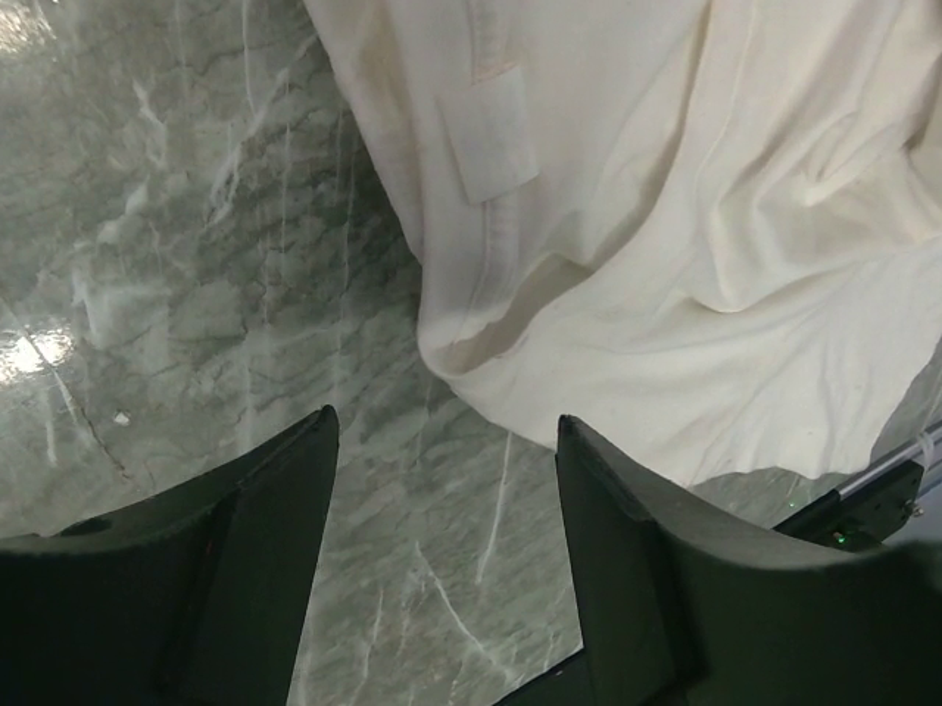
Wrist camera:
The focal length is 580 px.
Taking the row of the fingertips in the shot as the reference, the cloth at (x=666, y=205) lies above it.
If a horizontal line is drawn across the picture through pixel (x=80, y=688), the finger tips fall above it.
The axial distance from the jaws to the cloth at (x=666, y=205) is 8.6 centimetres.
